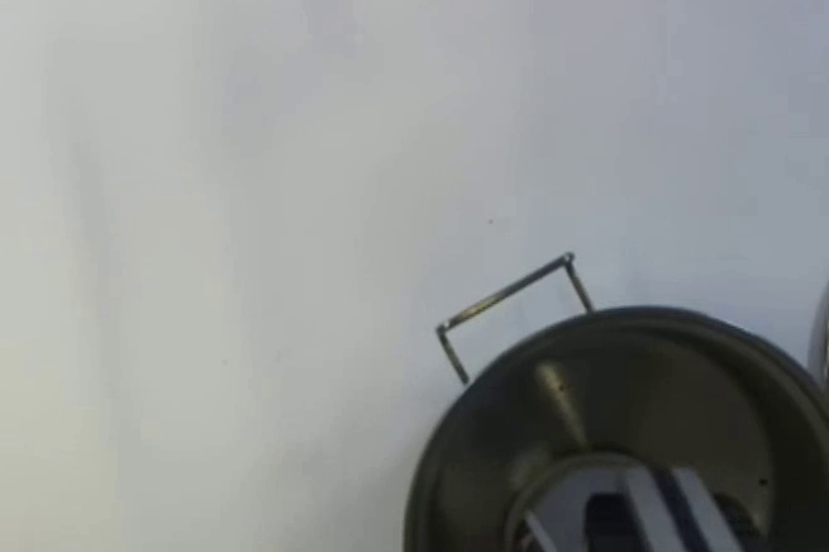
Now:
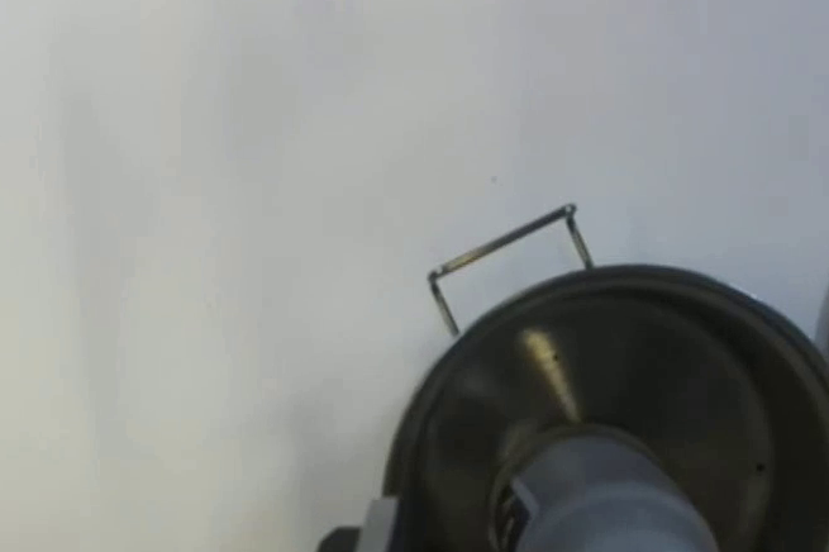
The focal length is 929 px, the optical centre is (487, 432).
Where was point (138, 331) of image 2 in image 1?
[156, 383]
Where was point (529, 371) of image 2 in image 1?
[540, 400]
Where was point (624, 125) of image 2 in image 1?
[615, 160]
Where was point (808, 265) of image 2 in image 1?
[798, 285]
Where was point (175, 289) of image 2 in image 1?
[189, 341]
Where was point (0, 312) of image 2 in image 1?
[21, 372]
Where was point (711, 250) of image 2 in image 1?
[705, 275]
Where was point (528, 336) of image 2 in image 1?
[537, 368]
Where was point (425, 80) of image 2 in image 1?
[420, 126]
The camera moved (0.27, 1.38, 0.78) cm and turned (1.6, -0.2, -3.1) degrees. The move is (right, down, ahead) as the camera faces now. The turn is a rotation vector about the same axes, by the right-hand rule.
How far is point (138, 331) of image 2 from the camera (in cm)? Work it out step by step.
In image 1: (156, 383)
Lens distortion: small
With the camera's turn undone = (156, 383) rotated by (-1.6, 0.2, 3.1) degrees = (163, 391)
Shift in y = 391 - 331 = 60 px
Pixels from centre = 391 - 432 = -41 px
Depth = (focal length * move down - pixels from centre * move ahead) / shift = (929 * 1.38 - (-41) * 0.78) / 60 = (1282.02 - (-31.98)) / 60 = 1314 / 60 = 21.9 cm
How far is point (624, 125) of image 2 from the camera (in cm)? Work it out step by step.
In image 1: (615, 160)
Lens distortion: small
With the camera's turn undone = (615, 160) rotated by (-1.6, 0.2, 3.1) degrees = (631, 195)
Shift in y = 195 - 125 = 70 px
Pixels from centre = 195 - 432 = -237 px
Depth = (focal length * move down - pixels from centre * move ahead) / shift = (929 * 1.38 - (-237) * 0.78) / 70 = (1282.02 - (-184.86)) / 70 = 1466.88 / 70 = 21.0 cm
